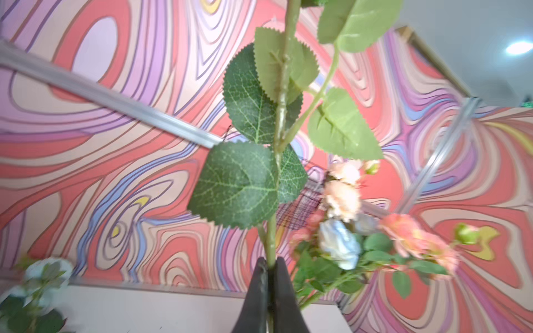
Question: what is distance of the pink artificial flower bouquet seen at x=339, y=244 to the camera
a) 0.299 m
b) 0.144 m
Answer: a)

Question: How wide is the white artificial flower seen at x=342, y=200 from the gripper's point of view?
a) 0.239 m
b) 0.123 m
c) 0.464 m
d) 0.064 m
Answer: d)

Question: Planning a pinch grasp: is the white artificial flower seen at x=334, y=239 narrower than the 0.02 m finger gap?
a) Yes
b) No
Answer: b)

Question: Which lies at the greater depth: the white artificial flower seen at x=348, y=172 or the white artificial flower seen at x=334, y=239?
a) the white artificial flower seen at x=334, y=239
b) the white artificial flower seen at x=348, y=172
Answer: b)

